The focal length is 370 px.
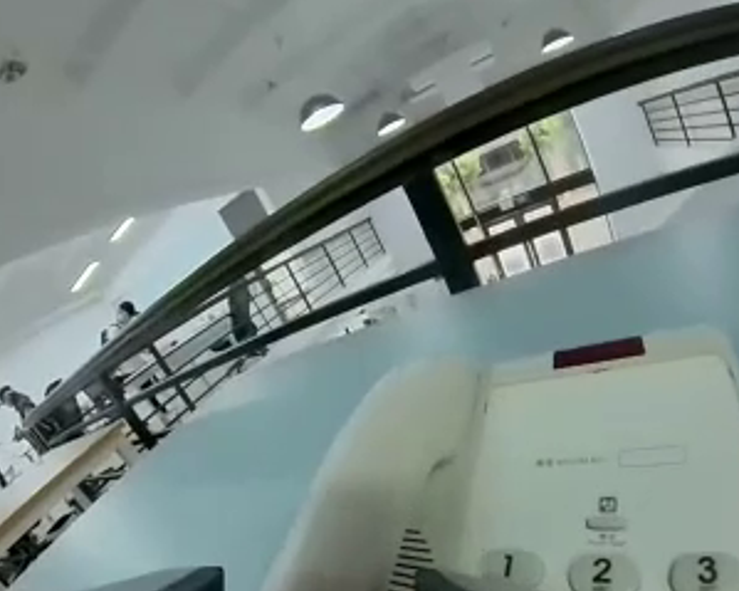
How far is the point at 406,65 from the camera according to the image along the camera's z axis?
18.909 ft

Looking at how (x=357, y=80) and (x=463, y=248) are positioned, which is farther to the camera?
(x=357, y=80)

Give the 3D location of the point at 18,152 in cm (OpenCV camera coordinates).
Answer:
(-304.4, -149.3, 254.4)

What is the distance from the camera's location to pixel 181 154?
432.4 cm

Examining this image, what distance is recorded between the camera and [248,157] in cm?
540.6

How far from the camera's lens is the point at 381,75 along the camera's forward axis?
5.90 metres

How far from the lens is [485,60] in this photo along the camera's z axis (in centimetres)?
567.7

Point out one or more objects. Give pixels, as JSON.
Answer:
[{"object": "dark railing", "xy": [651, 70]}]

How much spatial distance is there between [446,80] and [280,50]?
271.9cm

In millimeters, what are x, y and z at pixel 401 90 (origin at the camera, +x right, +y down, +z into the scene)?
(572, -3438, 6171)

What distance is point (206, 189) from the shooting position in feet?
15.37

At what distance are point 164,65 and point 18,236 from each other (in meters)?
2.53

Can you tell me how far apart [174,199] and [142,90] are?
4.395ft

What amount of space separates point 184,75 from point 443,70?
3.88m

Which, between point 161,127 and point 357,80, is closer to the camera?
point 161,127

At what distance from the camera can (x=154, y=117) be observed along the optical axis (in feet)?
12.93

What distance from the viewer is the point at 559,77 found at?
535 mm

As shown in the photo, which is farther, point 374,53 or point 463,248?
point 374,53
